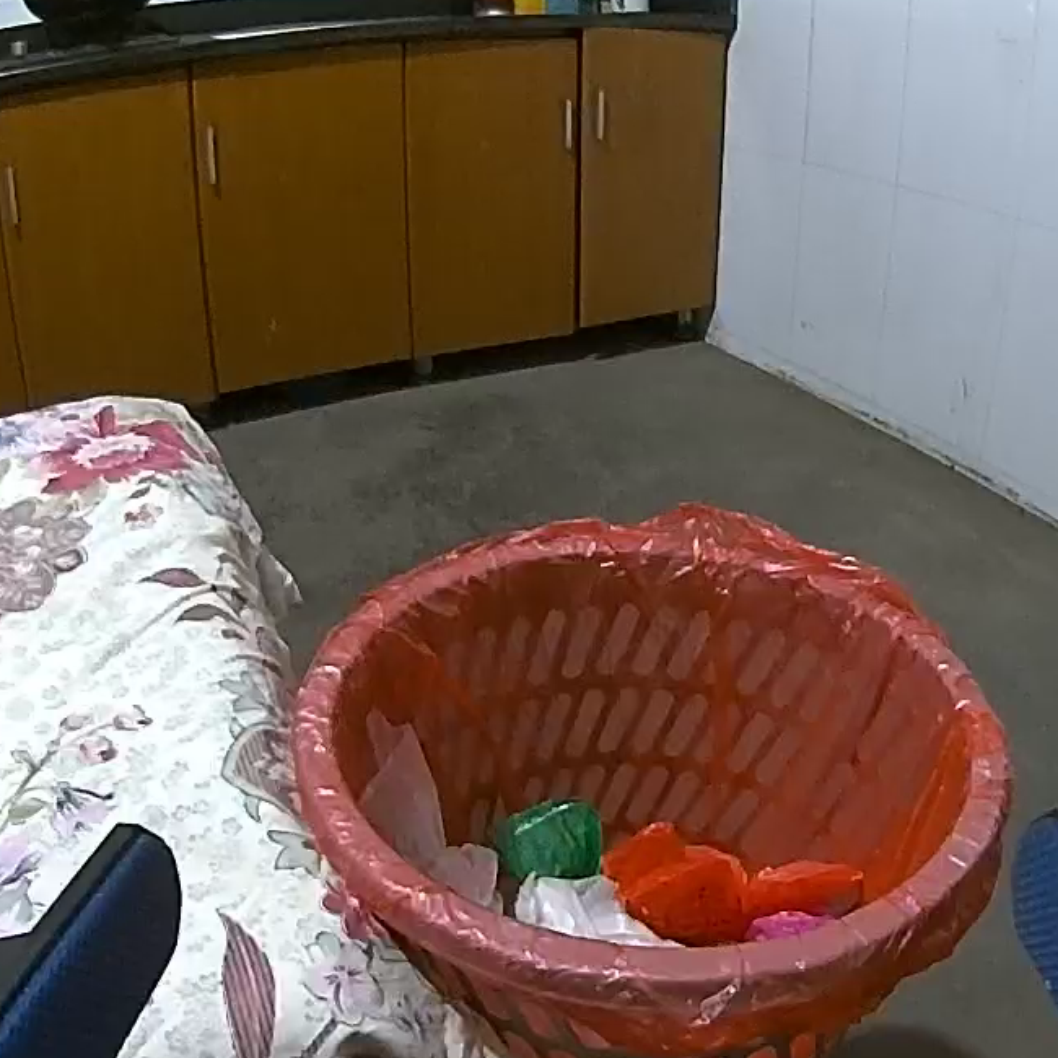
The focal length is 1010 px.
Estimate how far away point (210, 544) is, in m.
0.506
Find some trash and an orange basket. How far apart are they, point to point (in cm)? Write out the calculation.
Trash: at (550, 835), depth ≈ 47.0 cm
Orange basket: at (713, 674), depth ≈ 51.9 cm
Gap across the image ≈ 11.0 cm
Depth gap = 51.9 − 47.0 = 4.9 cm
Total distance = √(gap across the image² + depth gap²) = √(11.0² + 4.9²) = 12.0 cm
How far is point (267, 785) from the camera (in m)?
0.340
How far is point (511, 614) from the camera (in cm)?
49.4
